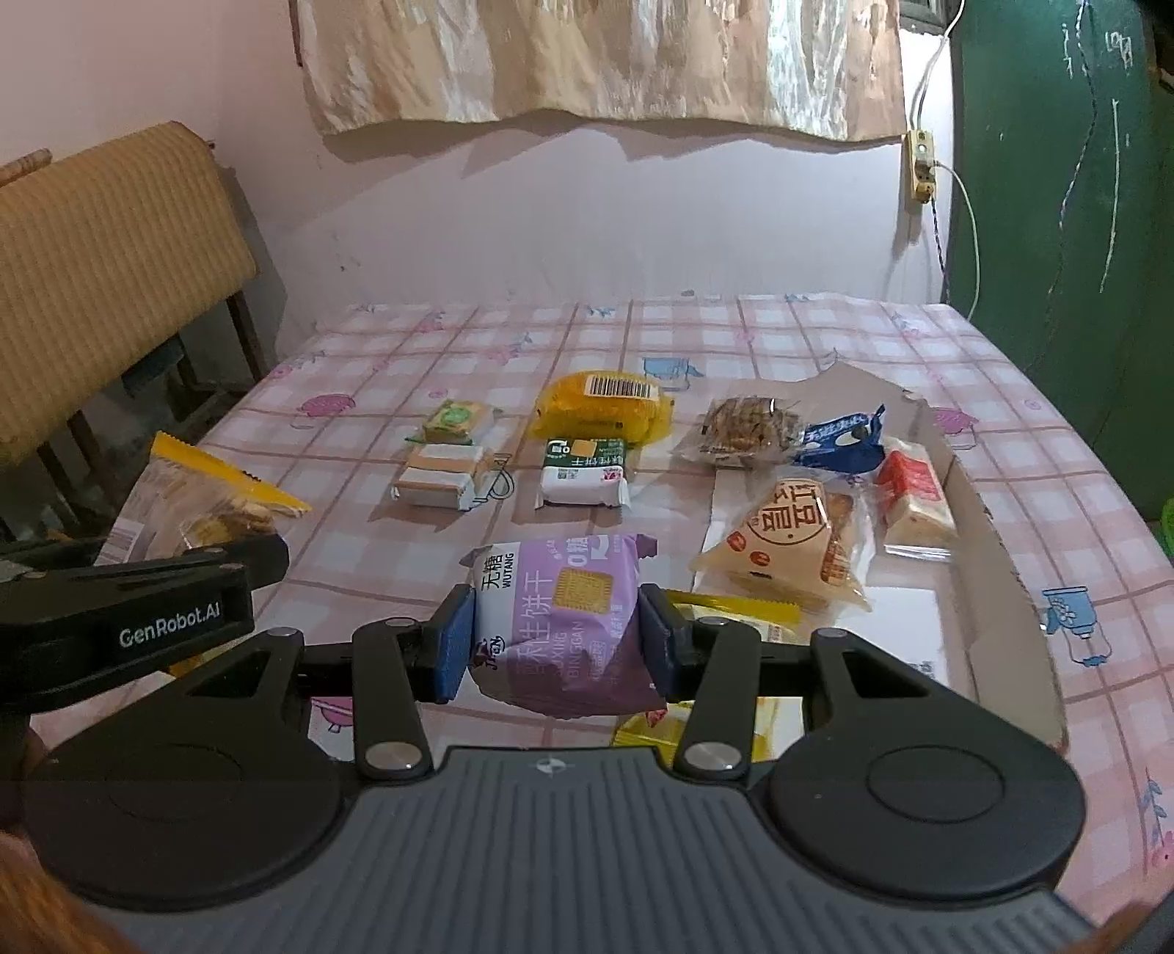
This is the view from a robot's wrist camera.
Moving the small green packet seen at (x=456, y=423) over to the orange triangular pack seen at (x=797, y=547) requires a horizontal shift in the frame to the right.
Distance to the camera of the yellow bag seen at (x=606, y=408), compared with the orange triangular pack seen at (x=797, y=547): farther.
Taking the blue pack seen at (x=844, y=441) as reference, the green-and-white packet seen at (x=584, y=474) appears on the left side in the photo.
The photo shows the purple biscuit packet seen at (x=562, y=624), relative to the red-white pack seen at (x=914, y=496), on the left.
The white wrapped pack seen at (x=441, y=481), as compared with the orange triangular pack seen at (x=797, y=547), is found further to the left in the image.
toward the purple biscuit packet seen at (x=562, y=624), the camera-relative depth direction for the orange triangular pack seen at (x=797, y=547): closer
